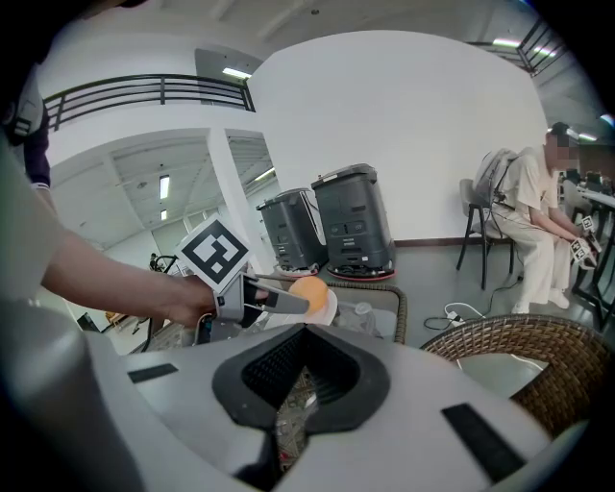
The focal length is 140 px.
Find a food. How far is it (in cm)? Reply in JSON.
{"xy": [312, 289], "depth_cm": 23.4}
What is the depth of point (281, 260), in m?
1.918
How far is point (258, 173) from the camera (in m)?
4.383
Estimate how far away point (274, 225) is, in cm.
168.8
